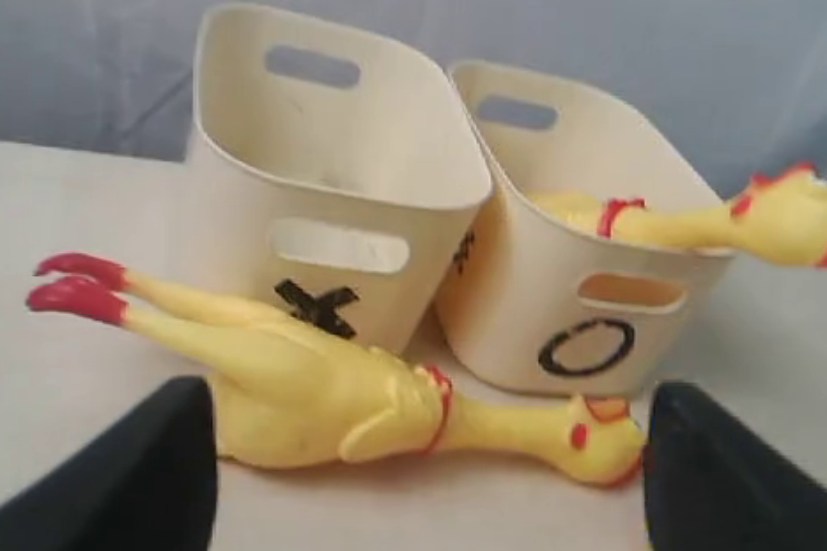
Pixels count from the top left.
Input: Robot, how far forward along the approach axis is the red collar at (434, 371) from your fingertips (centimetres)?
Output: approx. 33.8cm
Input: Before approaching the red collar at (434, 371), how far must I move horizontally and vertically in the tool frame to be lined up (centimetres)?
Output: 0.3cm right / 19.5cm down
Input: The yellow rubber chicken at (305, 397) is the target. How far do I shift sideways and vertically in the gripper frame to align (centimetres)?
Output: 6.3cm left / 17.3cm down
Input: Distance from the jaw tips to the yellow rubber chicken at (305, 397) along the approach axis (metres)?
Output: approx. 0.277m
